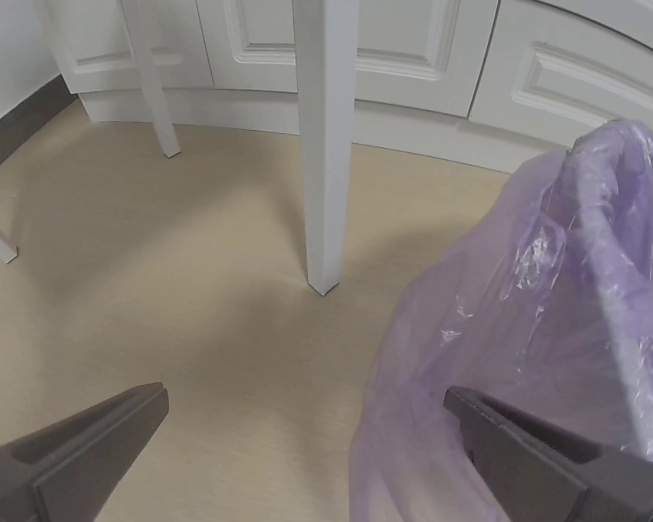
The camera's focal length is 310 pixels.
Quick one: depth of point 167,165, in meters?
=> around 0.466 m
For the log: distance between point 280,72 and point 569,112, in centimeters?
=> around 42.5 cm
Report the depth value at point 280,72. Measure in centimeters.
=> around 40.3 cm
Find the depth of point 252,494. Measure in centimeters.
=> around 21.9 cm
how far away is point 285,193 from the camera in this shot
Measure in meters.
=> around 0.424 m
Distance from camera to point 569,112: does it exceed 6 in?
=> yes
